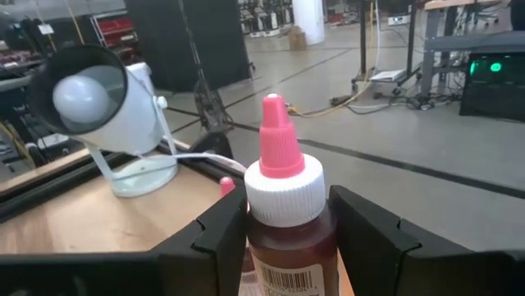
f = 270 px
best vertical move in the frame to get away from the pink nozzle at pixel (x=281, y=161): down
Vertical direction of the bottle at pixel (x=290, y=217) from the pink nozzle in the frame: down
